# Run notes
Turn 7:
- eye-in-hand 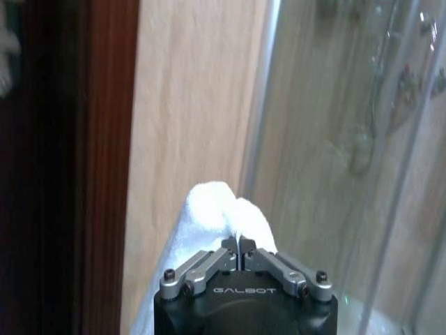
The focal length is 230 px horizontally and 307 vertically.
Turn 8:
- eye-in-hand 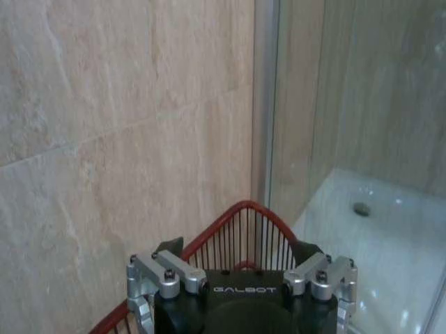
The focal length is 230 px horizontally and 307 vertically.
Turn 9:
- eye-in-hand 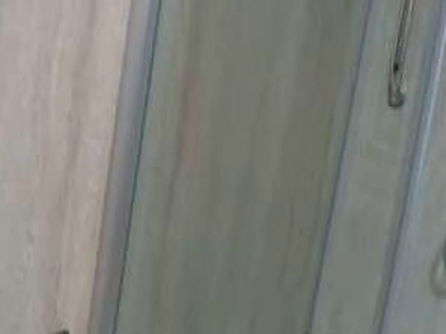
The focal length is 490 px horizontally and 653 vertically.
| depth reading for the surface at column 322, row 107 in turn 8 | 41.9 cm |
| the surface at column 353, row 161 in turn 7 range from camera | 65.0 cm |
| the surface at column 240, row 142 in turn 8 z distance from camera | 46.6 cm |
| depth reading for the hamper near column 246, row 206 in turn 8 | 46.8 cm |
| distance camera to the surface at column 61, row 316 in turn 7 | 36.1 cm |
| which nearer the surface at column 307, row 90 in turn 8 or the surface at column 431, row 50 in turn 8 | the surface at column 431, row 50 in turn 8 |
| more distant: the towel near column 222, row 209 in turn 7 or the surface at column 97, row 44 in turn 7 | the surface at column 97, row 44 in turn 7 |
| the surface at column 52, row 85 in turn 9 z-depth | 69.8 cm |
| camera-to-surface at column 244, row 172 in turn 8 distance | 49.9 cm |
